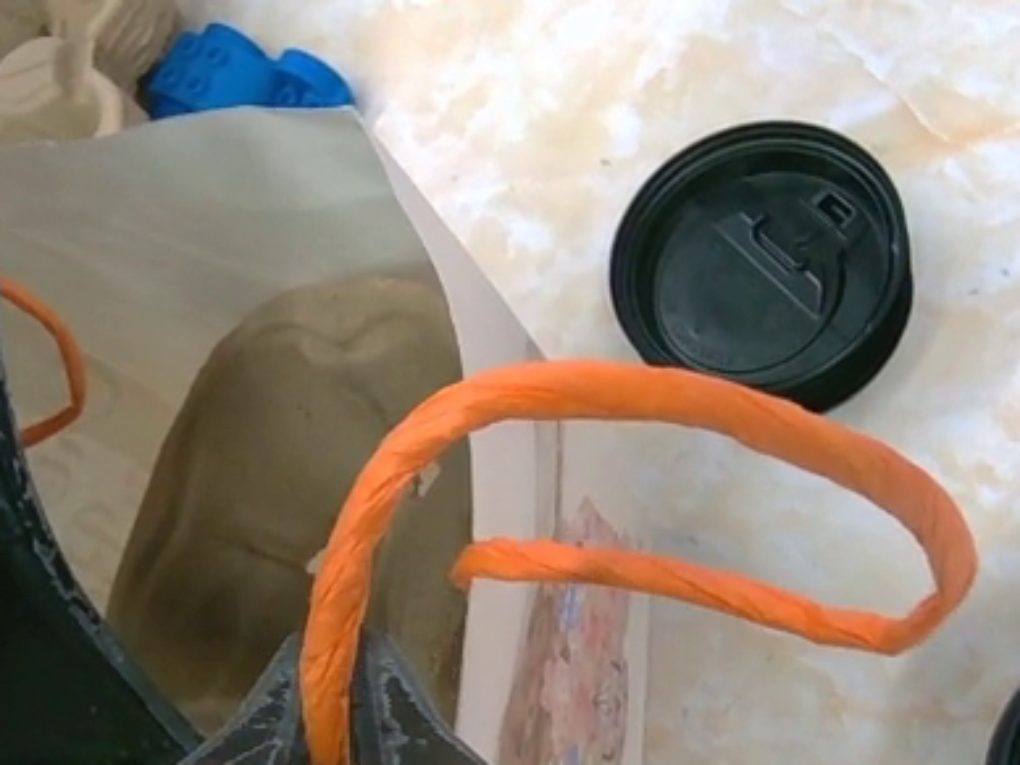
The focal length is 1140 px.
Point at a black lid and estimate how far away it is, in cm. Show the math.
Position in the image: (761, 253)
Opposite edges: (627, 215), (910, 295)
Span in the image = sqrt((910 - 627)**2 + (295 - 215)**2) = 294 px
Physical span ~ 9.4 cm
Distance = focal length * physical span / span in the image = 1140 * 9.4 / 294 = 36.4 cm
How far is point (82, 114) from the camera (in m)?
0.472
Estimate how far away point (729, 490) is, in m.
0.402
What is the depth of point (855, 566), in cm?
37.9
